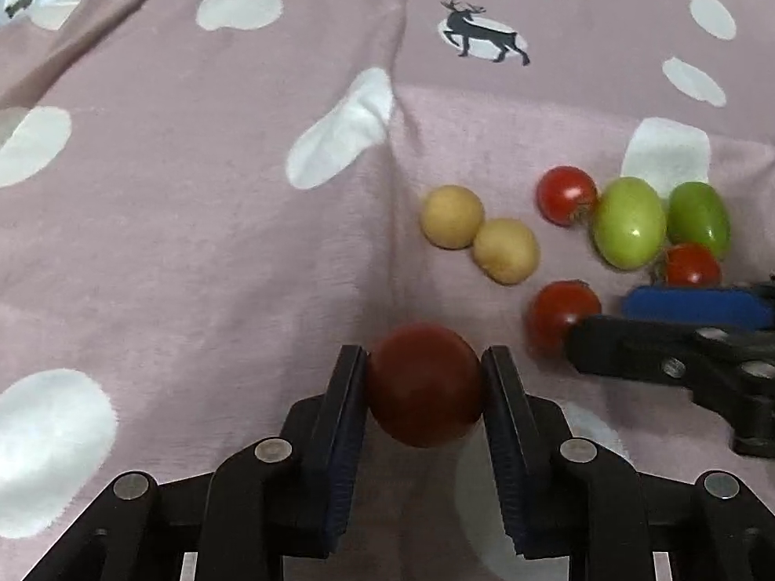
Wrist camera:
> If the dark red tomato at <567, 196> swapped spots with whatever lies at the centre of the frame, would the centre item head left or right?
Right.
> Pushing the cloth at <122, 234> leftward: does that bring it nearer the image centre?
No.
